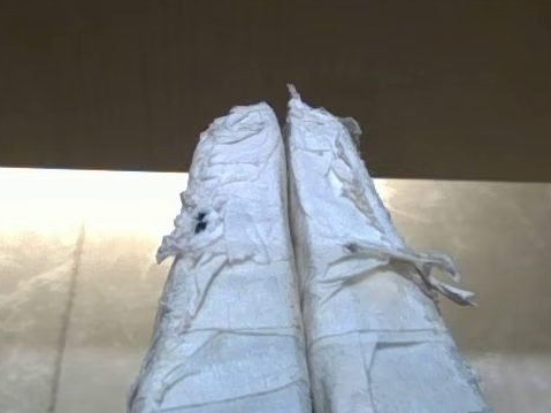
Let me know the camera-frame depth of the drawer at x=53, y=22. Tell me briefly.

It's roughly 52.0 centimetres from the lens.

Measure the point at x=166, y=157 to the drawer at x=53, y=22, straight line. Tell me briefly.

About 16.5 centimetres apart.

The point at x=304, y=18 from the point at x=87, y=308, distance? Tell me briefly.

About 44.2 centimetres apart.

